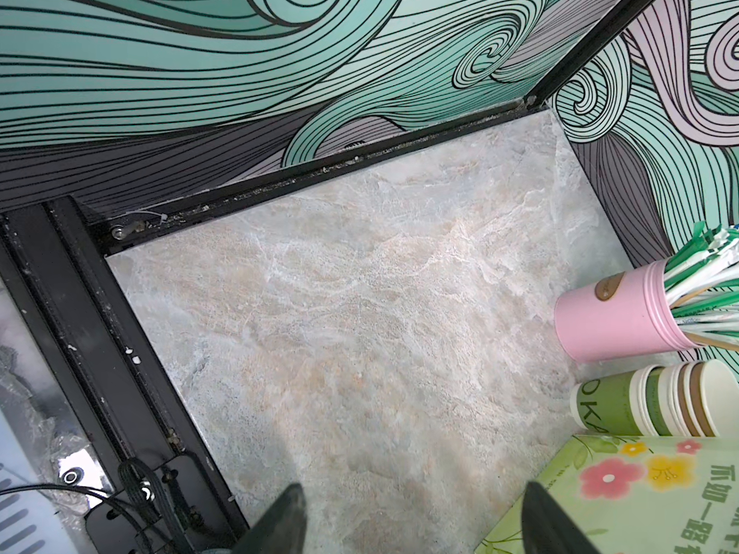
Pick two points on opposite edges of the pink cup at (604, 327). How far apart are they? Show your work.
True size ≈ 14.8 cm
Edge pixels: (560, 342), (668, 307)
Size in the image = √((668 − 560)² + (342 − 307)²) = 114 px
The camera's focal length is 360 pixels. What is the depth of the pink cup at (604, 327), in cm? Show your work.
Depth = focal length × true size / size in the image = 360 × 14.8 / 114 = 46.7 cm
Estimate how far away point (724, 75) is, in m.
0.533
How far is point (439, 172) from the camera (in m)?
0.507
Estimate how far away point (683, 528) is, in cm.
29.1
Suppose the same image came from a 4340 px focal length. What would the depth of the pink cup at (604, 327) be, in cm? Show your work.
Depth = focal length × true size / size in the image = 4340 × 14.8 / 114 = 563.4 cm
